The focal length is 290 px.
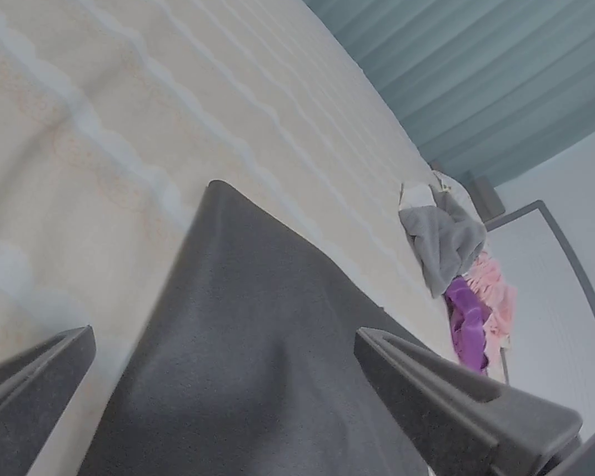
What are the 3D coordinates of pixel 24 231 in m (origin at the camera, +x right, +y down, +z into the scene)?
(-0.096, 0.001, 0.073)

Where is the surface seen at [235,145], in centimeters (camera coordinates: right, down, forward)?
(-4.3, -6.5, 19.3)

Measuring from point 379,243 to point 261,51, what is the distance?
27.3 cm

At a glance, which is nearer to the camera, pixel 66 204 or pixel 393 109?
pixel 66 204

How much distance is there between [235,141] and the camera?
19.5 cm

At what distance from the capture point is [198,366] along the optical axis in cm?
10.4

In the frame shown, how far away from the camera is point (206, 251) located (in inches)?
5.27

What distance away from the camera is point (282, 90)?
0.990 feet

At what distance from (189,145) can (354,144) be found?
33.3 centimetres

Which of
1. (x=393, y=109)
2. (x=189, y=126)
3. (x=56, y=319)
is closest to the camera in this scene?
(x=56, y=319)

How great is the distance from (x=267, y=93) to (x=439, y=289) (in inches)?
15.25

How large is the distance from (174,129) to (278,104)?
15.4 centimetres

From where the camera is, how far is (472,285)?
1.700ft

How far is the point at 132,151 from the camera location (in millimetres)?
123

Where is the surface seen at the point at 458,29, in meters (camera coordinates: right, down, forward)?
(0.842, -0.955, 1.133)

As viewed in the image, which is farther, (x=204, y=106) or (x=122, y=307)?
(x=204, y=106)

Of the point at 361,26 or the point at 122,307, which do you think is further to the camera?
the point at 361,26

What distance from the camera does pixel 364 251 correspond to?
0.988 feet

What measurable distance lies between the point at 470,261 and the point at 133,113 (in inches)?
21.61

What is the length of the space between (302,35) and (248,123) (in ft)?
1.542

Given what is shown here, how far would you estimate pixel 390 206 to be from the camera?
1.482 feet

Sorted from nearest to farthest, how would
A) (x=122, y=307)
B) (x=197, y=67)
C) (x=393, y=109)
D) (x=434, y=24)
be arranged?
(x=122, y=307) → (x=197, y=67) → (x=434, y=24) → (x=393, y=109)

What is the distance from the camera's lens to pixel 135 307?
0.102 meters
